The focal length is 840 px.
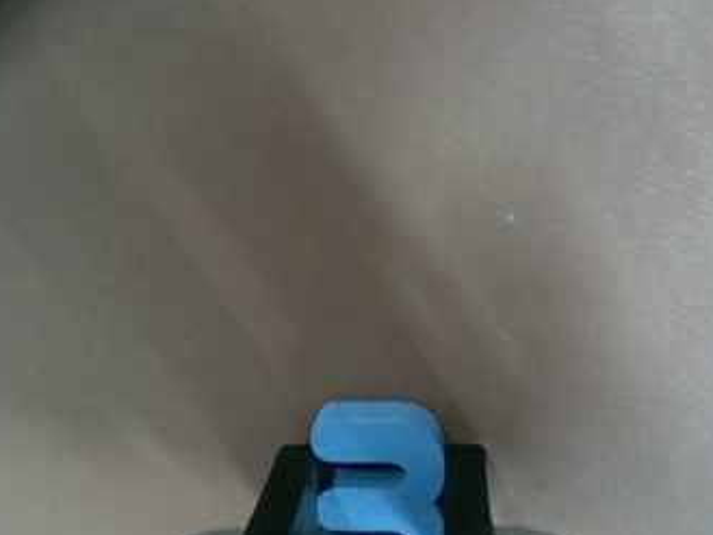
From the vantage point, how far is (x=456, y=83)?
14.1 cm

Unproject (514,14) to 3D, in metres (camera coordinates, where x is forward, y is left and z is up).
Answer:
(0.136, -0.027, 0.042)

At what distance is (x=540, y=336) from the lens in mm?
151

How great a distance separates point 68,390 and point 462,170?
87mm

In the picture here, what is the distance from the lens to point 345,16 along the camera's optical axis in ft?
0.460

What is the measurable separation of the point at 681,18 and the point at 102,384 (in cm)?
12.5

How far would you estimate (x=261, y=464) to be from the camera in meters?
0.167

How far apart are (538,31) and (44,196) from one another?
0.307 ft

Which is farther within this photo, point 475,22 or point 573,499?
point 573,499

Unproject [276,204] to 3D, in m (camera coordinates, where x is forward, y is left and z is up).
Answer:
(0.152, 0.014, 0.011)

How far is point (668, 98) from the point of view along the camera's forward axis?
0.136 metres

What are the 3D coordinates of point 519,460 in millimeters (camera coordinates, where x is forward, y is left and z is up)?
(159, -31, -36)

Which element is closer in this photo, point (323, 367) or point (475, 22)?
point (475, 22)

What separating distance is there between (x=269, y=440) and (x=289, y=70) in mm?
70

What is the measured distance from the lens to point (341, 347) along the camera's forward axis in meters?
0.158

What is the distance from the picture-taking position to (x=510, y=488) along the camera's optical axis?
16.1cm

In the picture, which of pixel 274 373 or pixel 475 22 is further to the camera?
pixel 274 373

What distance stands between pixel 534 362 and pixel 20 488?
0.104 meters

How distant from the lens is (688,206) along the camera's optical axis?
141 mm

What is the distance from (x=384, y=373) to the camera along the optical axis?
0.158 m

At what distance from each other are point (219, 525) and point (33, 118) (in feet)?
0.279
